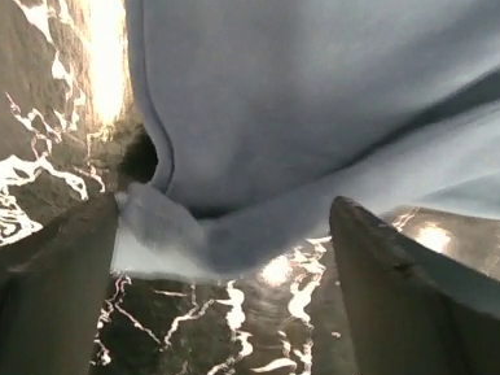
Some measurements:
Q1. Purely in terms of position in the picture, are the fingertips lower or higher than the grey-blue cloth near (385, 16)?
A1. The fingertips are lower in the picture.

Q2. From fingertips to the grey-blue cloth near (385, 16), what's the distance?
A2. Around 9.2 cm, I'd say.

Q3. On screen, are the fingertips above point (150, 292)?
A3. Yes.

